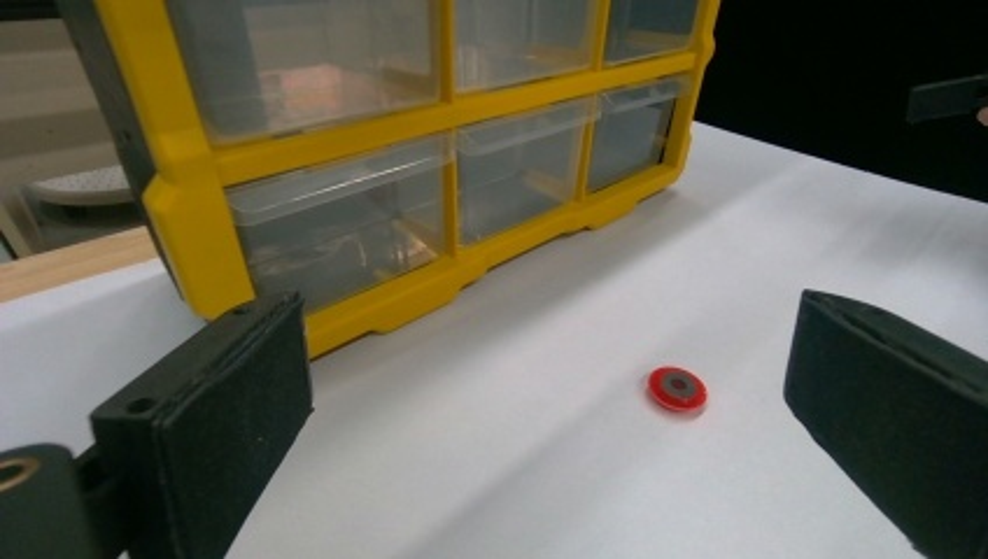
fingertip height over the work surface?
0.126 m
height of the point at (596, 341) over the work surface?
0.000 m
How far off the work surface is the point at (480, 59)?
0.138 m
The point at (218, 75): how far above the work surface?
0.149 m
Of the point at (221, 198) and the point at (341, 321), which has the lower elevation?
the point at (341, 321)
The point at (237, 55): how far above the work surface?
0.155 m
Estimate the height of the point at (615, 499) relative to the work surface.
0.000 m
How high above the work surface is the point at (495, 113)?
0.110 m
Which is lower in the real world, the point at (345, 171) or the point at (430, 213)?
the point at (430, 213)
